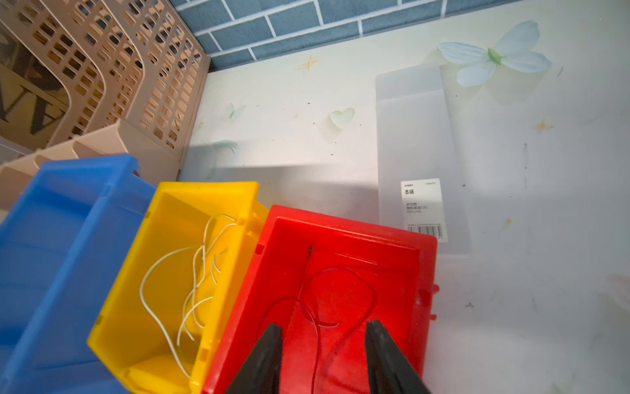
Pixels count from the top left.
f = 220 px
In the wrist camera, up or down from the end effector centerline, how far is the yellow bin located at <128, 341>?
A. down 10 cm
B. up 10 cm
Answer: A.
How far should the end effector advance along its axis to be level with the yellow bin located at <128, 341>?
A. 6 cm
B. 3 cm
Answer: A.
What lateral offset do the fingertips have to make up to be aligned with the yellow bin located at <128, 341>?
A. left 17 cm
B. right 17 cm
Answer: A.
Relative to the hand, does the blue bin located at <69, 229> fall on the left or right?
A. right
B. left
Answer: B.
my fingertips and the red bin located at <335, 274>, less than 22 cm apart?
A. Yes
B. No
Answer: A.
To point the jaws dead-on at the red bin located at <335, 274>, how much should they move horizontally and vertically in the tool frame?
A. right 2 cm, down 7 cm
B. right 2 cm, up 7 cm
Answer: A.
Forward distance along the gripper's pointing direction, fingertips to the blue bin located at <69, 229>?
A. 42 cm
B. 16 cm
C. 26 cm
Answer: B.
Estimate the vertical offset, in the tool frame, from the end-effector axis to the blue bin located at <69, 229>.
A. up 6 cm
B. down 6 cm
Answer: B.
